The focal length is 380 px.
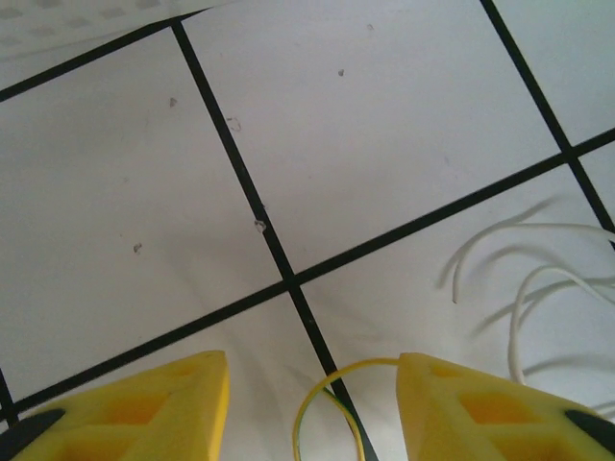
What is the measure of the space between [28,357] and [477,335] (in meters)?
0.145

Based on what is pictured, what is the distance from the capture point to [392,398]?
0.387 feet

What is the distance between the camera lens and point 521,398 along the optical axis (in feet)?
0.226

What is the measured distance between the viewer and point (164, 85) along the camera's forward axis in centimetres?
12.9

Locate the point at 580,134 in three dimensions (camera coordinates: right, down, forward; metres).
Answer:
(0.090, -0.032, 0.123)

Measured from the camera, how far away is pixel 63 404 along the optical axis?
0.066 metres

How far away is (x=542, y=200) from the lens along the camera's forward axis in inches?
4.79

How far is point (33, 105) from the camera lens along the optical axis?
0.130 metres

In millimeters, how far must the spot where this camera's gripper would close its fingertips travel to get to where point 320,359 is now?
27

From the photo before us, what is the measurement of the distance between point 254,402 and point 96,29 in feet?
0.421

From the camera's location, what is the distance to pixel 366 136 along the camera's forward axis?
12.5cm

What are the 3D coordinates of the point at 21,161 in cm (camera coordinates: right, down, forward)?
(-9.7, -2.4, 12.8)

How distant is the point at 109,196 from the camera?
0.126 m

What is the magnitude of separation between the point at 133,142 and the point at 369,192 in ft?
0.266

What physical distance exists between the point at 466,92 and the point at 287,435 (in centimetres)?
12.5

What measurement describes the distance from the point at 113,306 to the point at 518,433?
0.116 meters

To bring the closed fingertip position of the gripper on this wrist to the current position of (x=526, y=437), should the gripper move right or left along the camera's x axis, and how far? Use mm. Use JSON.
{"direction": "right", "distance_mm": 33}

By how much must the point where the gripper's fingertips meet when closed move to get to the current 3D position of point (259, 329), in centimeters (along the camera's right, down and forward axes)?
(-1.6, -0.3, 2.7)

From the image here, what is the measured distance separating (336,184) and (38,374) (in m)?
0.115

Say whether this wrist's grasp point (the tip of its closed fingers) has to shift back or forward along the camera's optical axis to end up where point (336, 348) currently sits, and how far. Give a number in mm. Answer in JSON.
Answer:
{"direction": "forward", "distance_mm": 26}

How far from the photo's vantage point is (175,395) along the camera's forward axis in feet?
0.229

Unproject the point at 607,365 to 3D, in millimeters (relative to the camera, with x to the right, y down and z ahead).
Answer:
(94, 41, 117)
